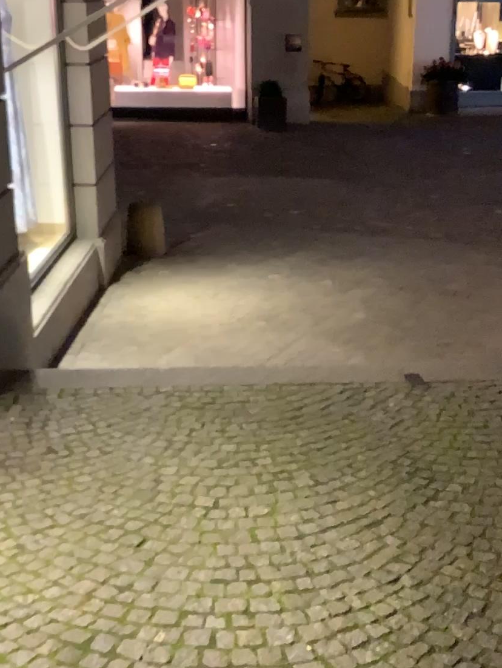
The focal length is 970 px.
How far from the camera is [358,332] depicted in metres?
4.56

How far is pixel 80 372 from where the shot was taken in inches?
159

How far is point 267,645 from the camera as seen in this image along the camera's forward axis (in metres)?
2.19

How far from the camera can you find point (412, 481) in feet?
10.0

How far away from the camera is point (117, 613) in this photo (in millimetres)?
2308

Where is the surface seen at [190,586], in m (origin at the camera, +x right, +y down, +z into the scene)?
(-0.15, 0.63, 2.44)

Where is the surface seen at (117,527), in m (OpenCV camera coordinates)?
(-0.37, 0.54, 2.74)

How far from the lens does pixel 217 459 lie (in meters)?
3.22

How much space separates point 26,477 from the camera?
306 centimetres

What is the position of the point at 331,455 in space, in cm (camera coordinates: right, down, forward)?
(27, 41, 327)

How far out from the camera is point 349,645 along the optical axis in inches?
86.4

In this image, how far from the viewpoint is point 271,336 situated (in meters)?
4.49
